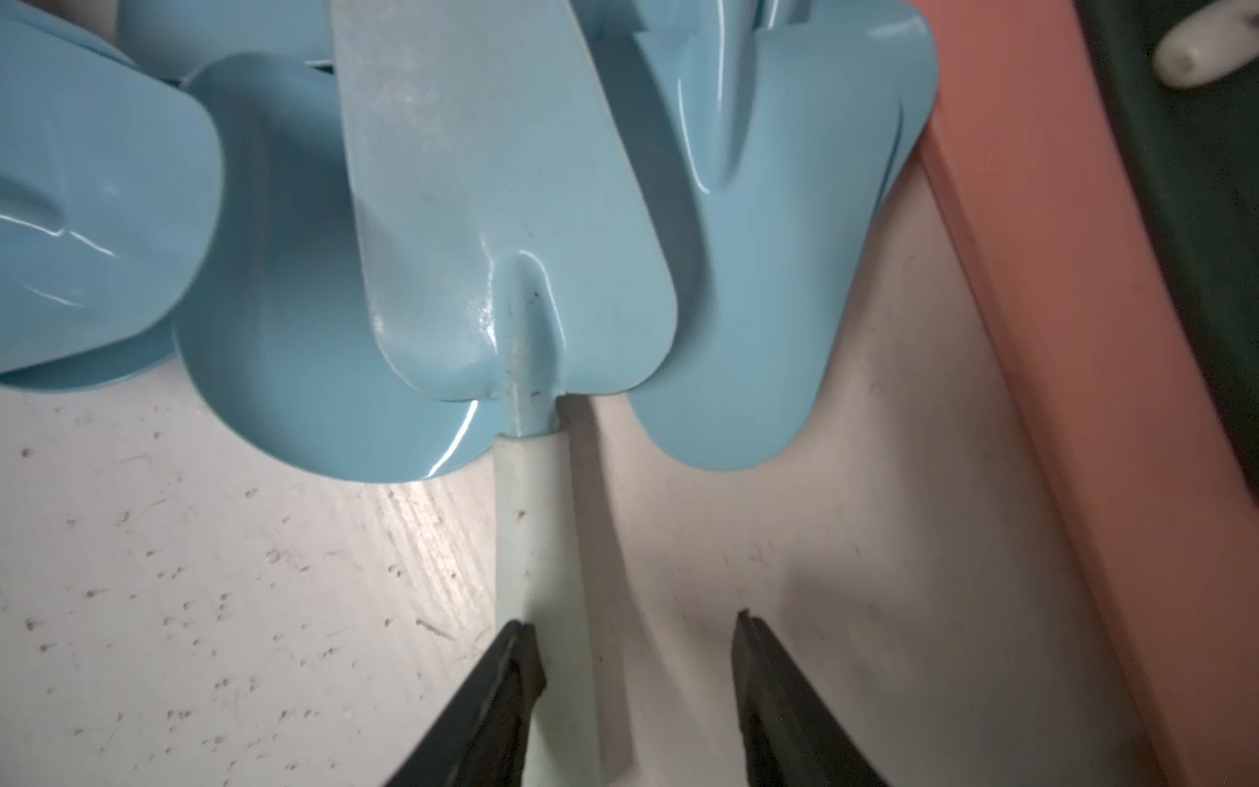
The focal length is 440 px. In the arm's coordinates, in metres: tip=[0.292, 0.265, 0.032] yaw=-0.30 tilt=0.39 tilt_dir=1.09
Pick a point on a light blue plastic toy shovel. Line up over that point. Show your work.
Light blue plastic toy shovel: pixel (522, 302)
Where the gripper would land: (627, 580)
Gap right in the image ≈ -0.024 m
Gap up in the image ≈ 0.068 m
Image right, in the arm's axes = (cos(yaw), sin(yaw)) = (cos(-0.30), sin(-0.30)) = (0.955, -0.296)
Image up, in the arm's axes = (-sin(yaw), cos(yaw)) = (0.296, 0.955)
Move = gap right × image right + gap up × image up = -0.024 × (0.955, -0.296) + 0.068 × (0.296, 0.955) = (-0.003, 0.072) m
New position = tip + move = (0.292, 0.265) + (-0.003, 0.072) = (0.289, 0.337) m
Distance to move = √((-0.003)² + 0.072²) = 0.072 m
Lined up before moving (within 0.02 m)? 0.072 ≥ 0.02, so no
